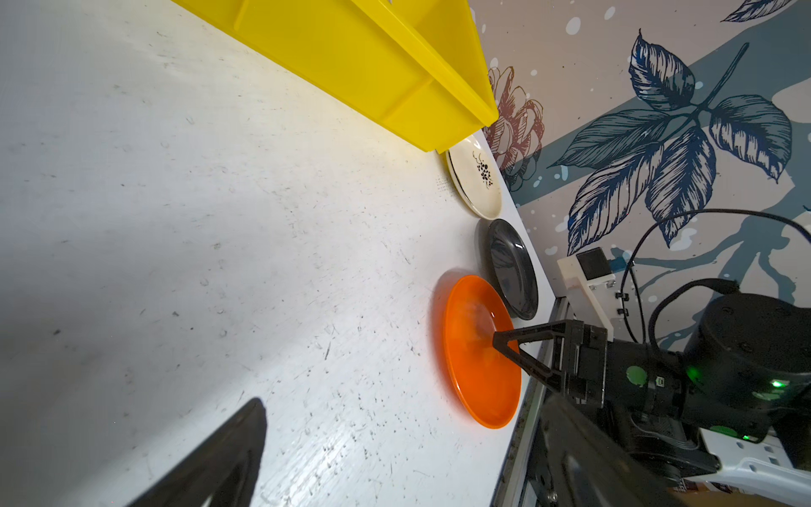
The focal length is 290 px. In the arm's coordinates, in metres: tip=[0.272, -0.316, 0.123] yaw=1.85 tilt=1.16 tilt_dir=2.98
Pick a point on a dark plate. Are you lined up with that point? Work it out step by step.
Dark plate: at (511, 263)
Where the gripper would land, going straight down: (264, 416)
Gap right in the image ~ 0.341 m
Gap up in the image ~ 0.203 m
Image right, in the arm's axes = (cos(yaw), sin(yaw)) = (cos(1.85), sin(1.85)) = (-0.276, 0.961)
Image up, in the arm's axes = (-sin(yaw), cos(yaw)) = (-0.961, -0.276)
Move = gap right * image right + gap up * image up = 0.341 * (-0.276, 0.961) + 0.203 * (-0.961, -0.276) = (-0.289, 0.272) m
Target = tip + move = (0.272, -0.316) + (-0.289, 0.272) = (-0.017, -0.044) m
Distance to move = sqrt((-0.289)**2 + 0.272**2) = 0.397 m
Lined up (within 0.02 m)? 0.397 >= 0.02, so no
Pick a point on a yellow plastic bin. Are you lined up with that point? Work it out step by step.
Yellow plastic bin: at (395, 57)
Where the gripper would land, going straight down: (264, 416)
Gap right in the image ~ 0.019 m
Gap up in the image ~ 0.252 m
Image right, in the arm's axes = (cos(yaw), sin(yaw)) = (cos(1.85), sin(1.85)) = (-0.276, 0.961)
Image up, in the arm's axes = (-sin(yaw), cos(yaw)) = (-0.961, -0.276)
Move = gap right * image right + gap up * image up = 0.019 * (-0.276, 0.961) + 0.252 * (-0.961, -0.276) = (-0.247, -0.051) m
Target = tip + move = (0.272, -0.316) + (-0.247, -0.051) = (0.025, -0.367) m
Distance to move = sqrt((-0.247)**2 + (-0.051)**2) = 0.252 m
Lined up (within 0.02 m)? 0.252 >= 0.02, so no
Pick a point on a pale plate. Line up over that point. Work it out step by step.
Pale plate: at (471, 164)
Where the gripper would land, going straight down: (264, 416)
Gap right in the image ~ 0.256 m
Gap up in the image ~ 0.345 m
Image right, in the arm's axes = (cos(yaw), sin(yaw)) = (cos(1.85), sin(1.85)) = (-0.276, 0.961)
Image up, in the arm's axes = (-sin(yaw), cos(yaw)) = (-0.961, -0.276)
Move = gap right * image right + gap up * image up = 0.256 * (-0.276, 0.961) + 0.345 * (-0.961, -0.276) = (-0.402, 0.151) m
Target = tip + move = (0.272, -0.316) + (-0.402, 0.151) = (-0.130, -0.165) m
Distance to move = sqrt((-0.402)**2 + 0.151**2) = 0.429 m
Lined up already (within 0.02 m)? 0.429 >= 0.02, so no
